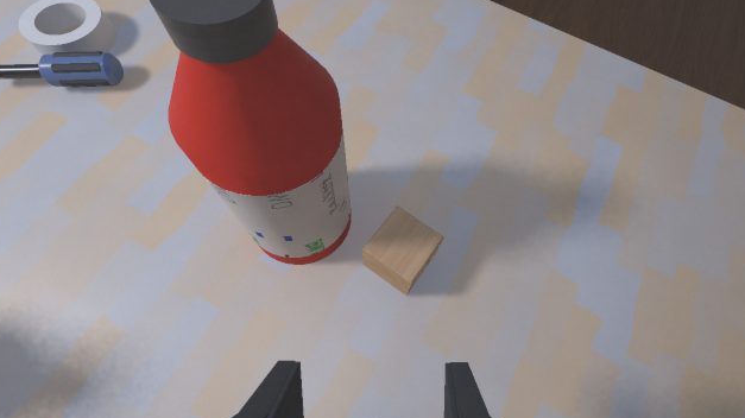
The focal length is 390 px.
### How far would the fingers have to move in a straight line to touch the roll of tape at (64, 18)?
14.2in

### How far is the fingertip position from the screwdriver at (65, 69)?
11.7in

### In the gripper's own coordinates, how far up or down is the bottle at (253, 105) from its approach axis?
2.8in up

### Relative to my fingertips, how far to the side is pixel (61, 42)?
9.0in to the left

